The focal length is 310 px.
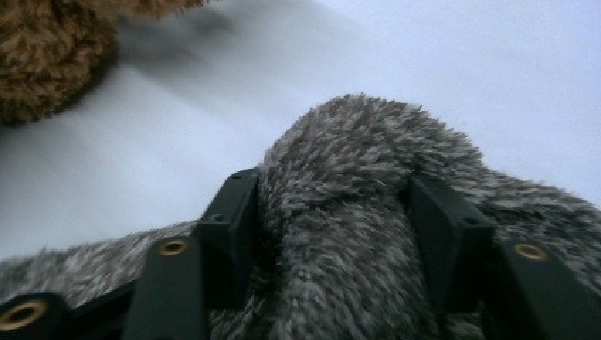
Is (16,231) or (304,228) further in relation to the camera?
(16,231)

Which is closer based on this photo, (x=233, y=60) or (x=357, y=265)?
(x=357, y=265)

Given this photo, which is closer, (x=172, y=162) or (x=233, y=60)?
(x=172, y=162)

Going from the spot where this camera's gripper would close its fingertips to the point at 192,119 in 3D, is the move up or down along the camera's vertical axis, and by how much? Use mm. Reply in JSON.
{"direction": "up", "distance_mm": 30}

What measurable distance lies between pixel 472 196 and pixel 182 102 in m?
0.128

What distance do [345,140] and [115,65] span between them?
14.6cm

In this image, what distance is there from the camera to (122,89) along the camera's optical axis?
15.5 centimetres

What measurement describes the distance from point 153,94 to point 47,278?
3.65 inches

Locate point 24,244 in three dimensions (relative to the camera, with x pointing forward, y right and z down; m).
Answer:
(0.110, -0.099, 0.027)

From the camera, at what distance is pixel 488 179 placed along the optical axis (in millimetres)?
88

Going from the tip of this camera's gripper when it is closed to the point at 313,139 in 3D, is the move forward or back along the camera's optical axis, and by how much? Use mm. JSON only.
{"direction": "back", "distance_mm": 23}

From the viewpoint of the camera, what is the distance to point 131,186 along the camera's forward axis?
0.418 feet

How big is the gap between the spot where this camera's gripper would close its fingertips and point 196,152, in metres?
0.059

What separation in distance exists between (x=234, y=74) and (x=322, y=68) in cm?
4.4

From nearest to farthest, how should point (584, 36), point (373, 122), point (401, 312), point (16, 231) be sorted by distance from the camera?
point (401, 312), point (373, 122), point (16, 231), point (584, 36)

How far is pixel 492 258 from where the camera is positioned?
2.59 inches

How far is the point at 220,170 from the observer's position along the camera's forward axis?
5.04 inches

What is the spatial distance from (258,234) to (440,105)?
0.101 m

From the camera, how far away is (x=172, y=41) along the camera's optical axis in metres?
0.173

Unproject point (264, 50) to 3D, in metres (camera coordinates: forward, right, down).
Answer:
(0.162, -0.019, -0.063)

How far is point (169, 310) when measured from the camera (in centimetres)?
5.0

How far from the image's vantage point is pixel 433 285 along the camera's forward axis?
0.242ft

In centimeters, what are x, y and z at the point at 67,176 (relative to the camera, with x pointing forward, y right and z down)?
(13.2, -10.1, 0.3)

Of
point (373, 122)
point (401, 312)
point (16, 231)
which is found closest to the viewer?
point (401, 312)

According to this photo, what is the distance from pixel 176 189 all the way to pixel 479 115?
0.131 metres

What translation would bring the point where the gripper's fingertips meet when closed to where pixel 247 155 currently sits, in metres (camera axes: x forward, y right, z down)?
(0.018, -0.031, -0.013)

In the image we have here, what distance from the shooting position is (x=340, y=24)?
0.168 metres
